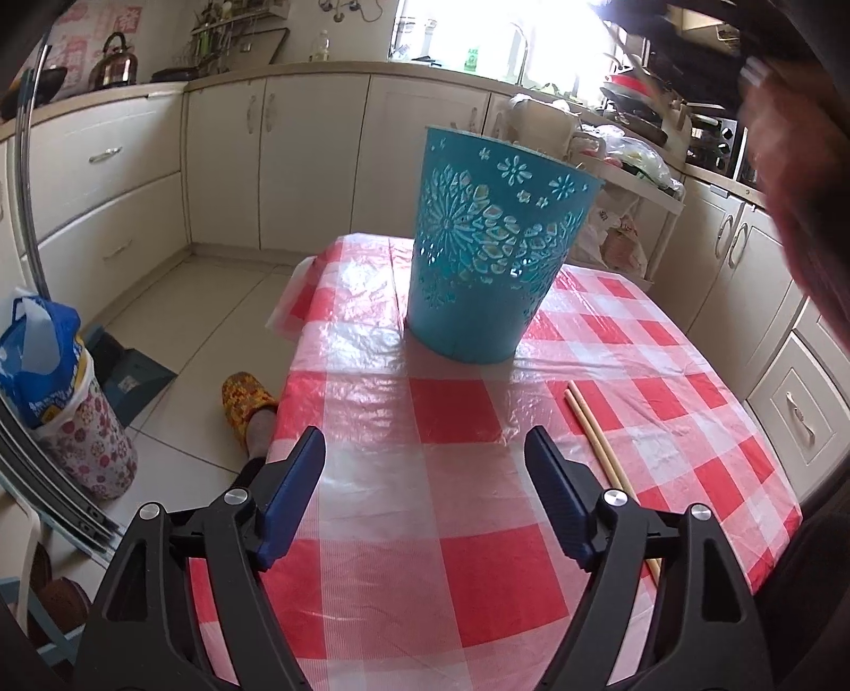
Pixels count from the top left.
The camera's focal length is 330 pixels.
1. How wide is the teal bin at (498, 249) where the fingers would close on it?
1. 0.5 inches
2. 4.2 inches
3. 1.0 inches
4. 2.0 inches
2.
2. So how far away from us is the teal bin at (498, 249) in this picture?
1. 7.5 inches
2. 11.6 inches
1.
